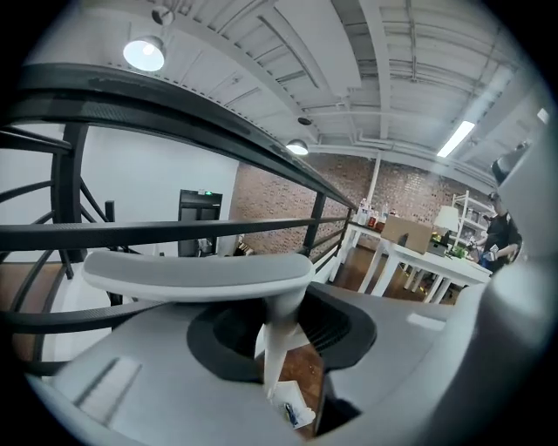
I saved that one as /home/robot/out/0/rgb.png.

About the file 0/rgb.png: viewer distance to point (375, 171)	2.79 metres
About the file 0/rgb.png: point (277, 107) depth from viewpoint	2.75 metres
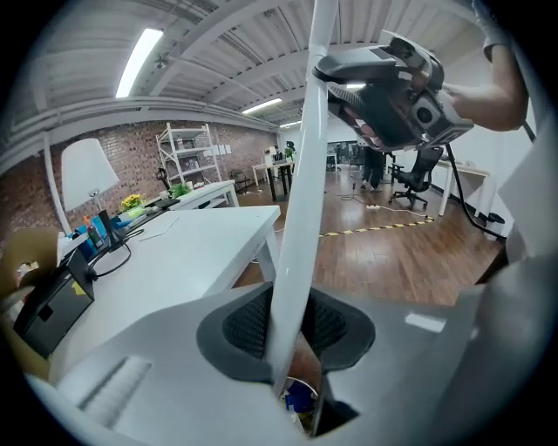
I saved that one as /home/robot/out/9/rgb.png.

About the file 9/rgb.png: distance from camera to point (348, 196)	2.49 metres
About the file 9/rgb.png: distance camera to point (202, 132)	2.46 metres
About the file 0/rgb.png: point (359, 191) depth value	3.17 metres
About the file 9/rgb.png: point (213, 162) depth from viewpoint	3.46 metres
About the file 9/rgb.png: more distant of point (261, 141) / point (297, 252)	Point (261, 141)
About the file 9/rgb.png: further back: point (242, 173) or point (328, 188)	Point (242, 173)
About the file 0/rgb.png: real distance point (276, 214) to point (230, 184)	2.91 metres
